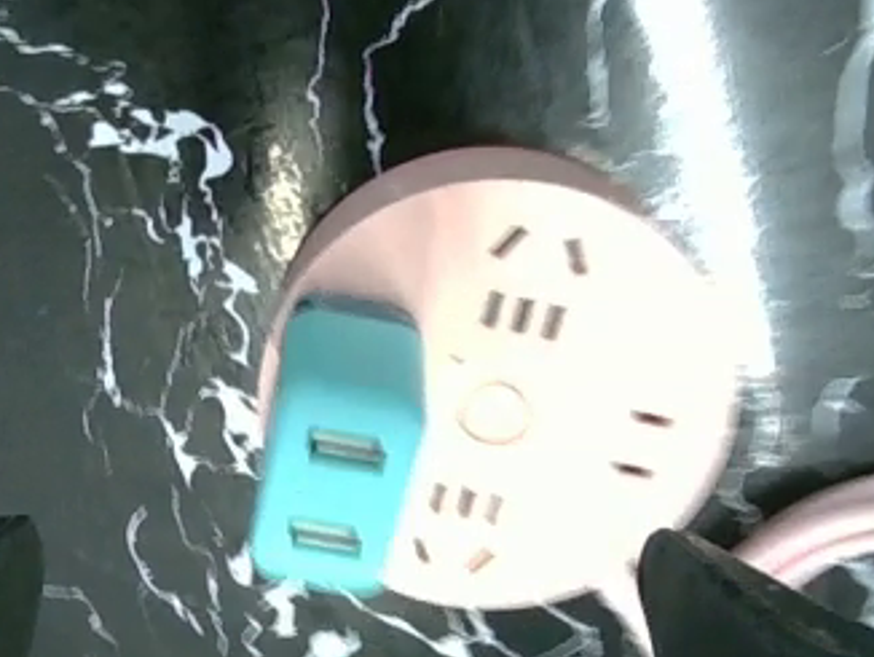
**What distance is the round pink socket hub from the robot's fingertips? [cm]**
Approx. 8.8 cm

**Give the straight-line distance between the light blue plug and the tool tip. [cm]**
Approx. 3.0 cm

